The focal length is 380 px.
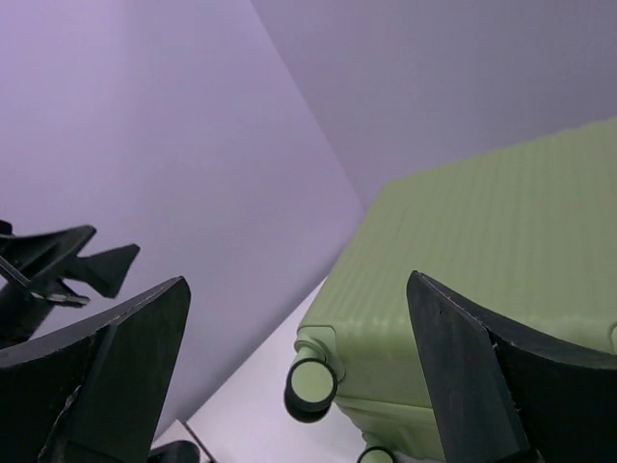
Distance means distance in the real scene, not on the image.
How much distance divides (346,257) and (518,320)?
0.264 metres

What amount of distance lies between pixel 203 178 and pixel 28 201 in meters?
0.323

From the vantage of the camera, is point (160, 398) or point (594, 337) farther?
point (594, 337)

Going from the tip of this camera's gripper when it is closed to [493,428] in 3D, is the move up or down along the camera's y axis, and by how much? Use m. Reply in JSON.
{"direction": "down", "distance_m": 0.023}

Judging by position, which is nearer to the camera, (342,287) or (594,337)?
(594,337)

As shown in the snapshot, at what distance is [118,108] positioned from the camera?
2.405ft

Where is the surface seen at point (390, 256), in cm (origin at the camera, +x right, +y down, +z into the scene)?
(10.2, 2.7, 48.3)

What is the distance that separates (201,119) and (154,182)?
175 millimetres

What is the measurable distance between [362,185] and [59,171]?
715 millimetres

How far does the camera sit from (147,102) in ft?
2.509

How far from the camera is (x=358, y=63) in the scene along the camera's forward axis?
0.830 meters

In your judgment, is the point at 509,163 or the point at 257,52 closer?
the point at 509,163

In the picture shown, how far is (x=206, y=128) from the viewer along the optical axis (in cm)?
84.0

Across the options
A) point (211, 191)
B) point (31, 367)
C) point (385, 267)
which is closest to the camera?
point (31, 367)

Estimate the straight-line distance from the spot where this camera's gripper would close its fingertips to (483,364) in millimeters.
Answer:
78

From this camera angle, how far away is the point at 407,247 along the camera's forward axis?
18.95 inches

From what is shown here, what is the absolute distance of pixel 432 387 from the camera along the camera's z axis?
122mm

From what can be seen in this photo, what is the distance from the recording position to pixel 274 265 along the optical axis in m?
0.956

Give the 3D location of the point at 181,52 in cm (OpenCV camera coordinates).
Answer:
(-27.2, -38.4, 80.0)

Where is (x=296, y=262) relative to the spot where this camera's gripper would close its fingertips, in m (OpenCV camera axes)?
(-0.031, 0.055, 0.845)

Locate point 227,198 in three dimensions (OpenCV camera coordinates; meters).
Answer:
(-0.191, -0.083, 0.876)

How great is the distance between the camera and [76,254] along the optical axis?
40.7 centimetres

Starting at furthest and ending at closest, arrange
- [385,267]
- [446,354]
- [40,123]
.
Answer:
1. [40,123]
2. [385,267]
3. [446,354]

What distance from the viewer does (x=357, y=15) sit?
760 mm

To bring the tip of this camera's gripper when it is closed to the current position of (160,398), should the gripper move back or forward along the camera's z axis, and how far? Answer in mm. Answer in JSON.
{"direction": "back", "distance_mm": 27}

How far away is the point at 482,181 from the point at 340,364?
0.316m

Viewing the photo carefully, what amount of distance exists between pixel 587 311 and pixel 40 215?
0.792 metres
